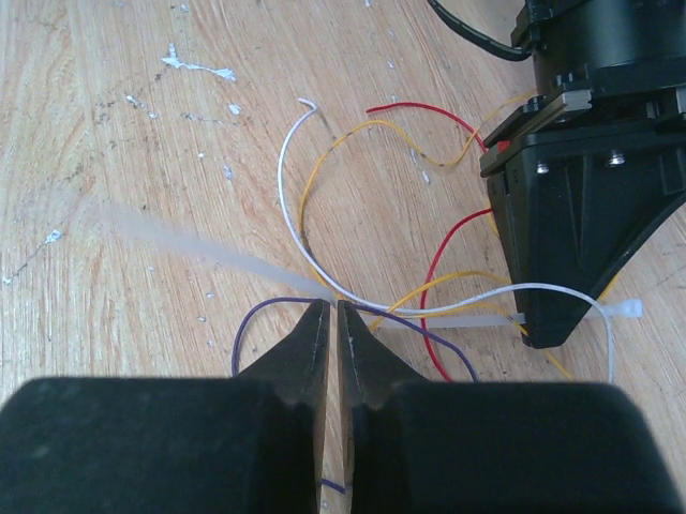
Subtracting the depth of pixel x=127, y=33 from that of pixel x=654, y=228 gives -66 mm.
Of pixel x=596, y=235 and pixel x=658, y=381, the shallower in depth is pixel x=596, y=235.
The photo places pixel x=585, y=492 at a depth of 30 mm.
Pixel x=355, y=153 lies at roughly 232 mm from the camera.
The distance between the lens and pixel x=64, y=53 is 216 mm.
